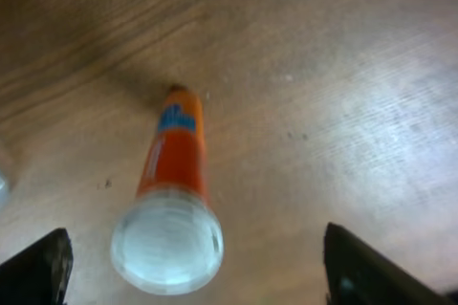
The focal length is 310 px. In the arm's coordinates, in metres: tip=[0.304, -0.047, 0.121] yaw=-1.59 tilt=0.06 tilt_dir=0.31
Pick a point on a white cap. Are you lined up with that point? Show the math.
White cap: pixel (165, 251)
Spot straight below the gripper: (184, 245)
Gap right in the image ~ -0.006 m
Gap up in the image ~ 0.001 m
Image right, in the arm's axes = (cos(yaw), sin(yaw)) = (cos(-1.59), sin(-1.59)) = (-0.019, -1.000)
Image up, in the arm's axes = (-sin(yaw), cos(yaw)) = (1.000, -0.019)
Move = gap right * image right + gap up * image up = -0.006 * (-0.019, -1.000) + 0.001 * (1.000, -0.019) = (0.001, 0.006) m
Target = tip + move = (0.304, -0.047) + (0.001, 0.006) = (0.305, -0.041) m
Length of the move = sqrt(0.001**2 + 0.006**2) = 0.006 m
Lined up (within 0.02 m)? 0.006 < 0.02, so yes
